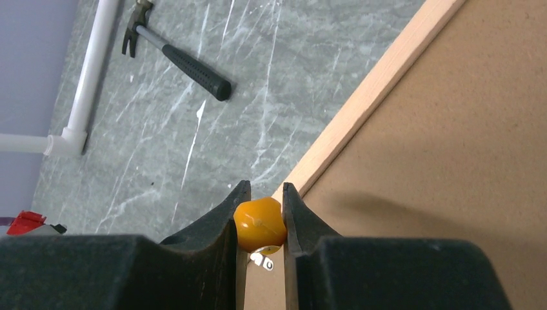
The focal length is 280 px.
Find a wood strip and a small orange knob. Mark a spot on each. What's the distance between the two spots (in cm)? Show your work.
Wood strip: at (348, 127), depth ≈ 17.9 cm
Small orange knob: at (260, 228), depth ≈ 9.0 cm
Difference in the image plane ≈ 6.5 cm
Depth difference = 17.9 - 9.0 = 8.9 cm
Distance = sqrt(difference in the image plane^2 + depth difference^2) = sqrt(6.5^2 + 8.9^2) = 11.0 cm
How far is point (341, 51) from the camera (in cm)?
20.8
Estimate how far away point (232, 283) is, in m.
0.075
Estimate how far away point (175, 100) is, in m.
0.328
